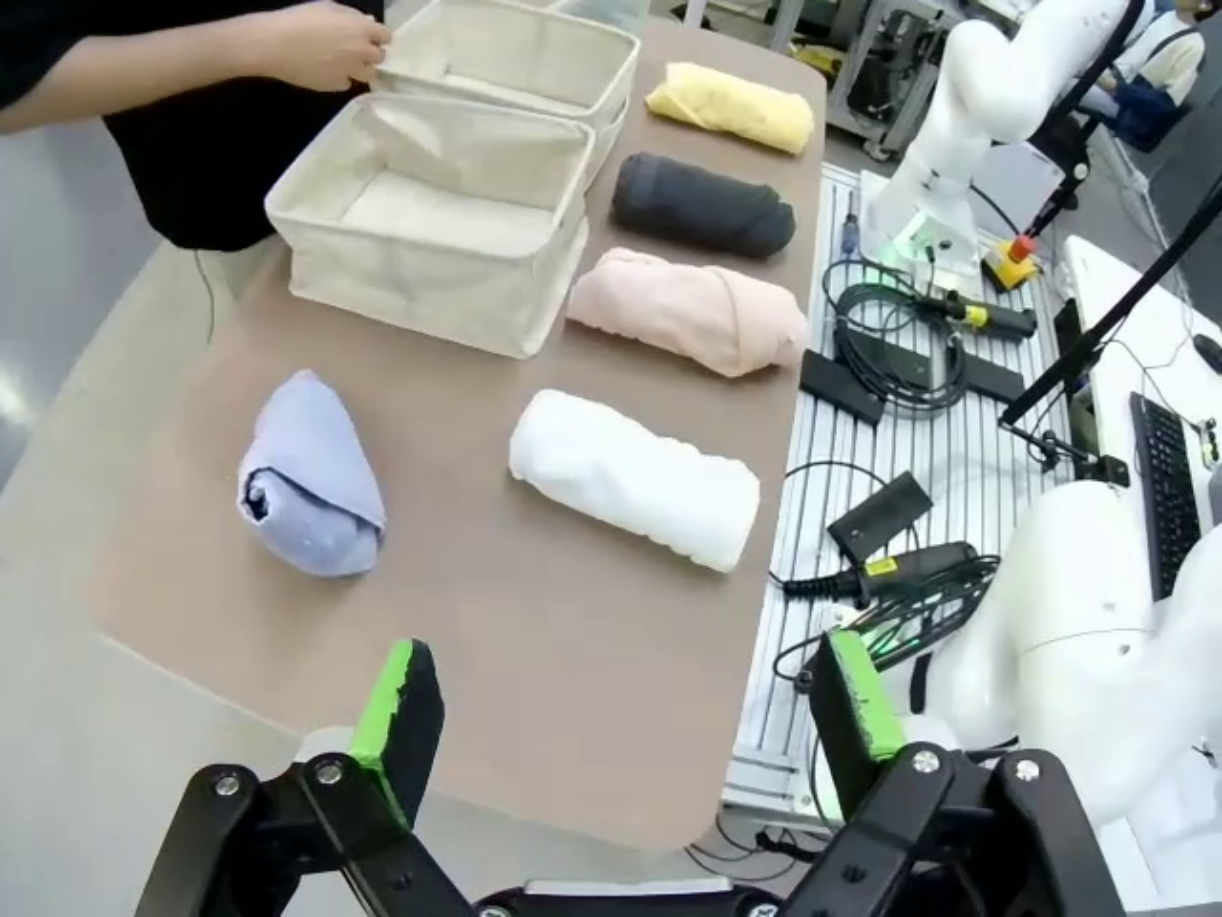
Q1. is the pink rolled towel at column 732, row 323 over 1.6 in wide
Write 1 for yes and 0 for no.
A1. 1

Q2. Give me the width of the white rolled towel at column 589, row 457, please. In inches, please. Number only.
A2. 3.1

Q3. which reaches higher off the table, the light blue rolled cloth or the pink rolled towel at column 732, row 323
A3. light blue rolled cloth

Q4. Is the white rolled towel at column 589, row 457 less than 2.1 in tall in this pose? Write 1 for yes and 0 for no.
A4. 0

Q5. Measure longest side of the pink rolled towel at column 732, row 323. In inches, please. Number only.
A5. 9.0

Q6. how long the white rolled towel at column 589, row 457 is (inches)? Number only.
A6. 8.1

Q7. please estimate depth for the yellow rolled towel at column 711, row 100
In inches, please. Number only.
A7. 33.2

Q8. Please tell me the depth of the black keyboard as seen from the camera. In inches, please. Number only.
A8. 31.5

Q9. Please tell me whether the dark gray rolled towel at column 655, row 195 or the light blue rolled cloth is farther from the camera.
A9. dark gray rolled towel

